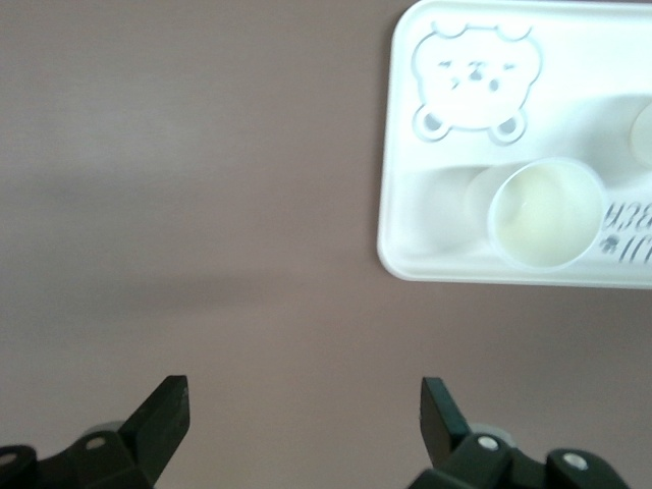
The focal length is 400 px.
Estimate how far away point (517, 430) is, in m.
0.40
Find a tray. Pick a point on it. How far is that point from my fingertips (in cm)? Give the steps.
Where the fingertips would meet: at (304, 398), depth: about 16.4 cm
Tray: at (564, 66), depth: about 31.1 cm
Forward = object depth - fingertip depth = 31.1 - 16.4 = 14.7 cm
Right of the fingertips: about 19.8 cm
Down from the fingertips: about -20.7 cm
Total distance = sqrt(forward^2 + right^2 + down^2) = sqrt(14.7^2 + 19.8^2 + (-20.7)^2) = 32.2 cm
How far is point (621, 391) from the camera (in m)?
0.39
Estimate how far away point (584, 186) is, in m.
0.27
